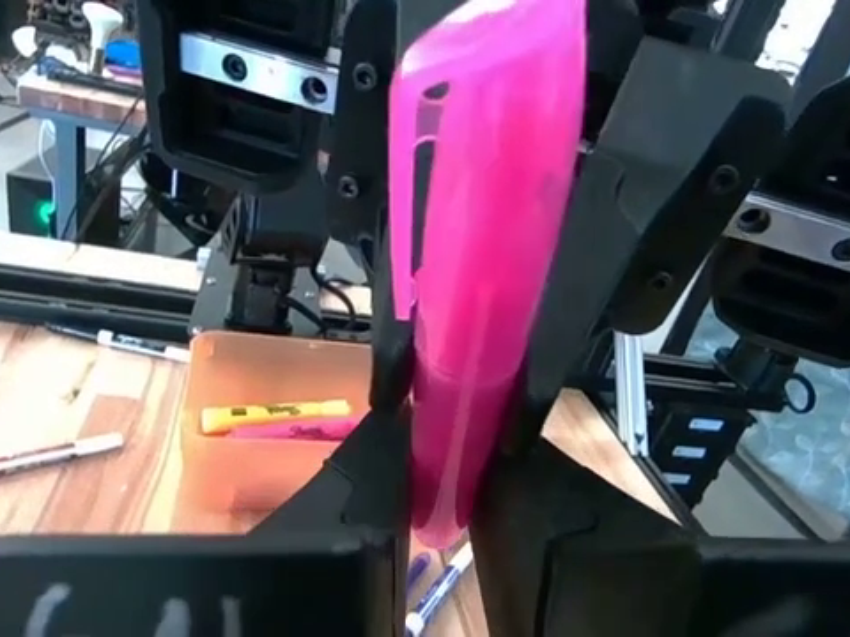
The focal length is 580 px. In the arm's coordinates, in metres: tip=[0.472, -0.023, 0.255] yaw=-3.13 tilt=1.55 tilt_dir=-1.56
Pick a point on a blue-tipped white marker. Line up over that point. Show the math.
Blue-tipped white marker: pixel (441, 591)
Spot straight below the gripper: below the picture
Offset right in the picture ≈ 0.069 m
Offset up in the picture ≈ 0.177 m
Picture right, in the arm's axes = (cos(yaw), sin(yaw)) = (cos(-3.13), sin(-3.13)) = (-1.000, -0.012)
Picture up, in the arm's axes = (-sin(yaw), cos(yaw)) = (0.012, -1.000)
Move = offset right · picture right + offset up · picture up = 0.069 · (-1.000, -0.012) + 0.177 · (0.012, -1.000) = (-0.067, -0.178) m
New position = tip + move = (0.472, -0.023) + (-0.067, -0.178) = (0.405, -0.201) m
Length of the move = √((-0.067)² + (-0.178)²) = 0.190 m
Lined up before the move (within 0.02 m)? 0.190 ≥ 0.02, so no
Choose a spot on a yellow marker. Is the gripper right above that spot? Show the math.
Yellow marker: pixel (220, 418)
Spot straight below the gripper: below the picture
Offset right in the picture ≈ -0.101 m
Offset up in the picture ≈ 0.278 m
Picture right, in the arm's axes = (cos(yaw), sin(yaw)) = (cos(-3.13), sin(-3.13)) = (-1.000, -0.012)
Picture up, in the arm's axes = (-sin(yaw), cos(yaw)) = (0.012, -1.000)
Move = offset right · picture right + offset up · picture up = -0.101 · (-1.000, -0.012) + 0.278 · (0.012, -1.000) = (0.104, -0.277) m
New position = tip + move = (0.472, -0.023) + (0.104, -0.277) = (0.576, -0.300) m
Length of the move = √(0.104² + (-0.277)²) = 0.296 m
Lined up (within 0.02 m)? 0.296 ≥ 0.02, so no
